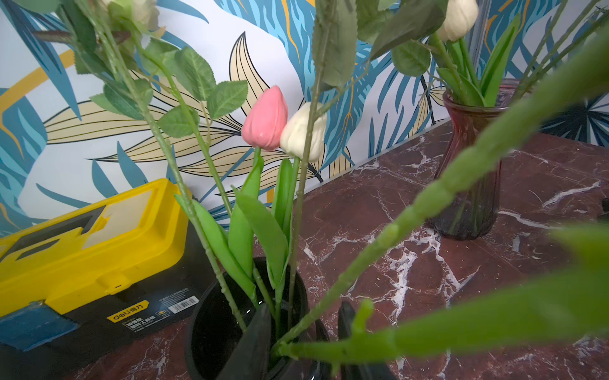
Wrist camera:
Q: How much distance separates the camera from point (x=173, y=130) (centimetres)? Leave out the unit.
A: 20.9
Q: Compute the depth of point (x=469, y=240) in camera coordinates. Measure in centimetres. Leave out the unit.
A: 35.9
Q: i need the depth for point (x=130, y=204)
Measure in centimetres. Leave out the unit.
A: 32.9
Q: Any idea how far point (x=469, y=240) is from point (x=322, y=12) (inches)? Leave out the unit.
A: 15.8
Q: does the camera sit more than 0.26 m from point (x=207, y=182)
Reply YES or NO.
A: YES
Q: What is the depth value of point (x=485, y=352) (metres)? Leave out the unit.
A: 0.251
